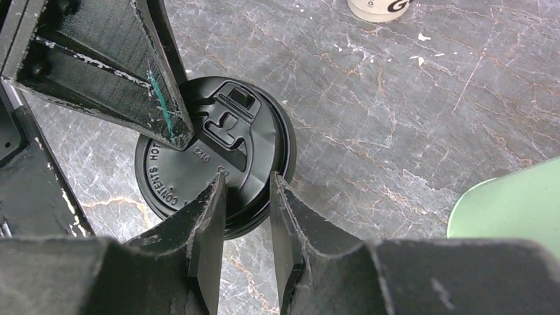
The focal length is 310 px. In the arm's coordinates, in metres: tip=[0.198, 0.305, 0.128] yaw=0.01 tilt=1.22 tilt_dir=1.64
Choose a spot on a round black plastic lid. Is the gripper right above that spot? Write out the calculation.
Round black plastic lid: pixel (243, 143)
Where the gripper would land: (248, 182)
Offset right in the picture ≈ -0.004 m
Offset up in the picture ≈ 0.021 m
Picture right, in the arm's axes = (cos(yaw), sin(yaw)) = (cos(0.01), sin(0.01)) = (1.000, 0.010)
Picture up, in the arm's axes = (-sin(yaw), cos(yaw)) = (-0.010, 1.000)
Move = offset right * picture right + offset up * picture up = -0.004 * (1.000, 0.010) + 0.021 * (-0.010, 1.000) = (-0.004, 0.021) m
New position = tip + move = (0.198, 0.305) + (-0.004, 0.021) = (0.194, 0.326) m
Length of the move = sqrt((-0.004)^2 + 0.021^2) = 0.021 m
Lined up (within 0.02 m)? 0.021 >= 0.02, so no
